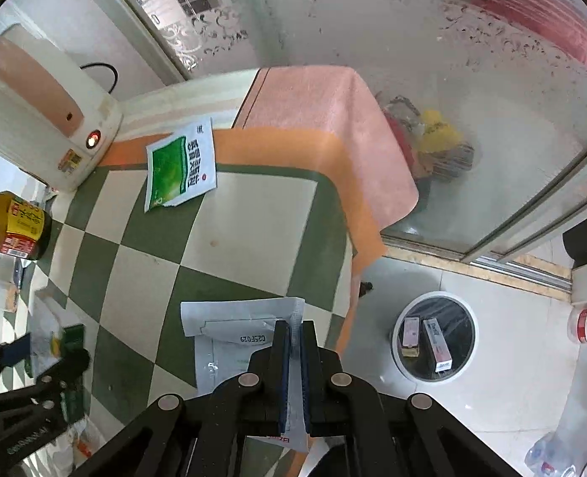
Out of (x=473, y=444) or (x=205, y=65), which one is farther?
(x=205, y=65)

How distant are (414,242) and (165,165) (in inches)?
34.73

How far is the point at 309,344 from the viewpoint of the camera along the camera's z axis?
0.096 meters

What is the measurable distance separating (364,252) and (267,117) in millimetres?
184

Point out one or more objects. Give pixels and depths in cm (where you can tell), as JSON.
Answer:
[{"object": "green foil sachet", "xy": [180, 168], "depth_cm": 17.8}, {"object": "bin", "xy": [464, 313], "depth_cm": 57.6}, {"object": "kettle", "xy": [31, 115]}, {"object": "white sachet", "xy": [229, 334], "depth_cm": 11.8}]

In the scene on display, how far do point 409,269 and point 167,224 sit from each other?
87.7cm

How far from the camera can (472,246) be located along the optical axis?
0.724 metres

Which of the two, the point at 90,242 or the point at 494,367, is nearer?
the point at 90,242

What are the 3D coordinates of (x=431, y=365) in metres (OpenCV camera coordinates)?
(0.389, 0.349, 0.581)

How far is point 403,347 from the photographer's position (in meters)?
0.688

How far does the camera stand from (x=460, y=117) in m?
0.310

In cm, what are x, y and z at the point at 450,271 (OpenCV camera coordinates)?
(58.9, 11.3, 83.0)

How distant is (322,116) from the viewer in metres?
0.166

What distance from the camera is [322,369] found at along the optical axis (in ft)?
0.267

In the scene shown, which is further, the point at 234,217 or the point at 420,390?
the point at 420,390

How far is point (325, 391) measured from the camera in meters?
0.070

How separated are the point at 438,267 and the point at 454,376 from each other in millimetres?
437

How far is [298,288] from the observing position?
0.476 ft
